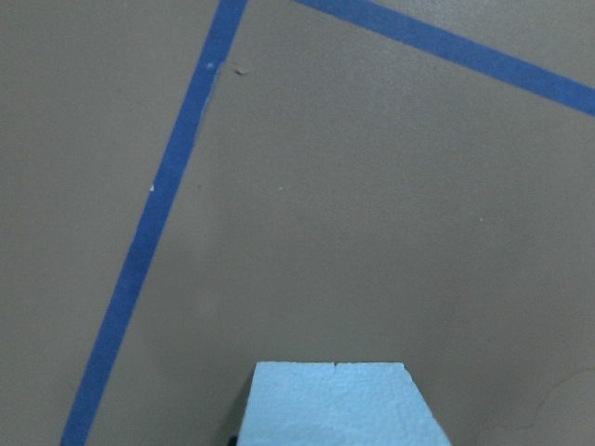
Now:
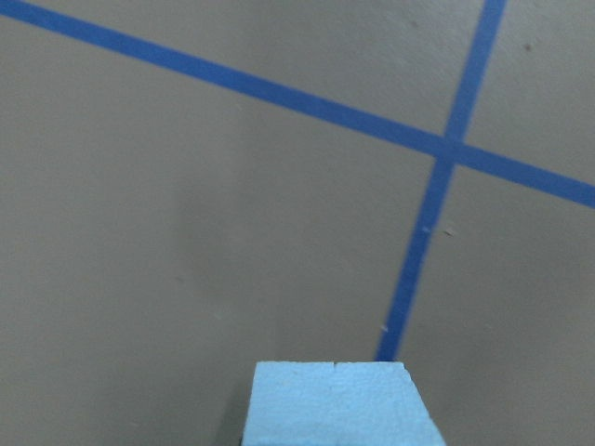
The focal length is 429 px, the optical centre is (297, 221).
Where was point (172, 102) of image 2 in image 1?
out of view
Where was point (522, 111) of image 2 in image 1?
out of view
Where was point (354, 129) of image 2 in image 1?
out of view
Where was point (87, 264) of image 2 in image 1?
out of view
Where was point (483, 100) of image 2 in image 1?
out of view
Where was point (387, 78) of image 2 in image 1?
out of view
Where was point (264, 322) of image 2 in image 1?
[63, 218]
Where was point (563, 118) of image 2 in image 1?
out of view
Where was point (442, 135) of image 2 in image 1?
out of view
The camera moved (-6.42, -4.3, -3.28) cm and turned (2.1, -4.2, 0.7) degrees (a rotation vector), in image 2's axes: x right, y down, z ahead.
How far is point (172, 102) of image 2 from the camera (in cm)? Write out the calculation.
Match in image 1: out of view, so can't triangulate
Depth ~ 20.9 cm
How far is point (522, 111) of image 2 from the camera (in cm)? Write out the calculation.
Match in image 1: out of view, so can't triangulate
Depth ~ 20.0 cm
